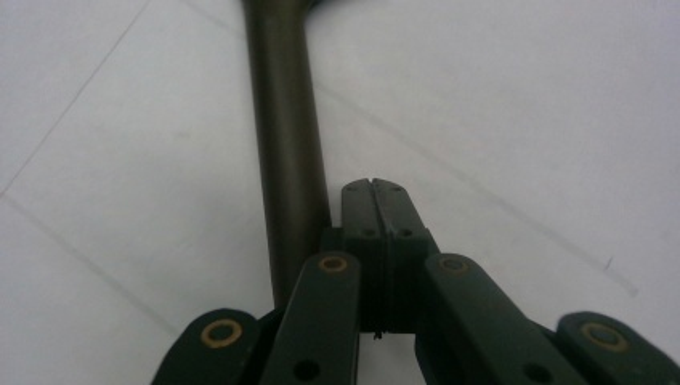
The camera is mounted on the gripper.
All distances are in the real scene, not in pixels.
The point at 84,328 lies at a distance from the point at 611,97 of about 189 mm.
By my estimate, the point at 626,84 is 111 mm from the camera.
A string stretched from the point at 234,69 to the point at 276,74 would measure 26 mm.
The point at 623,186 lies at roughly 108 mm from the camera.
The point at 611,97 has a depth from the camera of 111 mm.
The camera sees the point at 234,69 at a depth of 120 mm.
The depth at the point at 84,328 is 115 mm.
